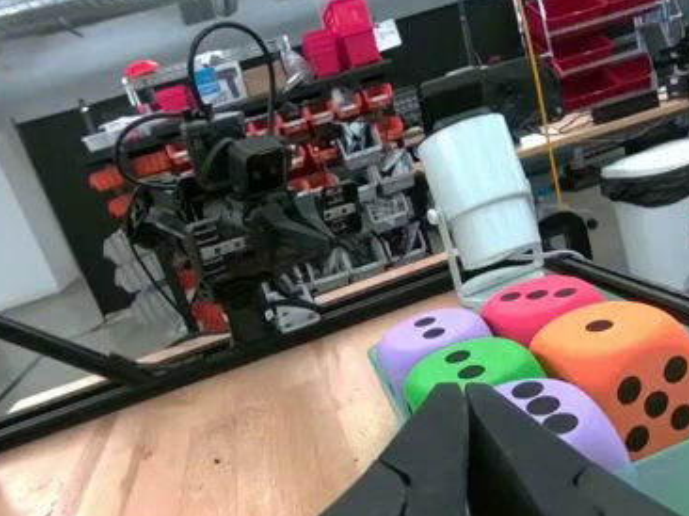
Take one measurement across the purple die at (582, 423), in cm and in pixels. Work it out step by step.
Actual span: about 5.9 cm
Endpoints: (526, 380), (627, 458)
Span in pixels = sqrt((627 - 526)^2 + (458 - 380)^2) = 128 px
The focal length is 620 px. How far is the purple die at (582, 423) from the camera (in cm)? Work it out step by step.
Distance from the camera = focal length * actual span / span in pixels = 620 * 5.9 / 128 = 28.6 cm
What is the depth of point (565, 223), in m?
0.806
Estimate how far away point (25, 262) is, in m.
4.705
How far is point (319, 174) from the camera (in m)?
2.359
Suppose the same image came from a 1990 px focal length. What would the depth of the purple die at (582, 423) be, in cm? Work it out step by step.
Distance from the camera = focal length * actual span / span in pixels = 1990 * 5.9 / 128 = 91.7 cm
